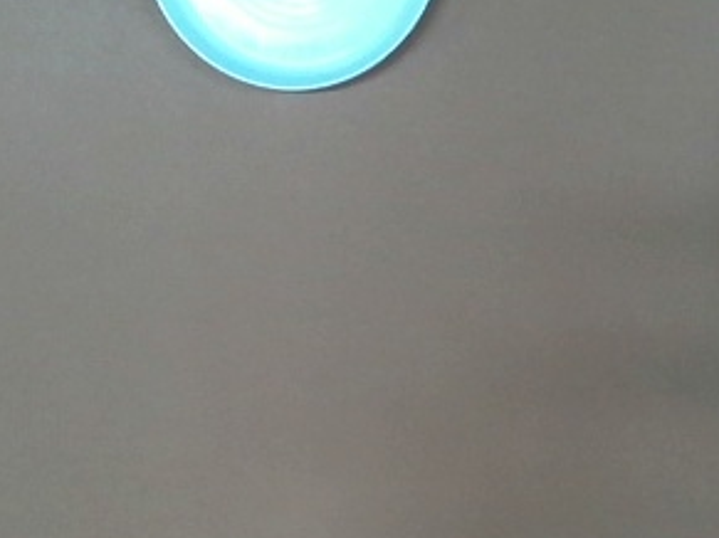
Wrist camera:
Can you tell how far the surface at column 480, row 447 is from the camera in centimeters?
65.9

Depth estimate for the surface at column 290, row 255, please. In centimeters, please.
64.4

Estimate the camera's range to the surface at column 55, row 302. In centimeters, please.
66.4

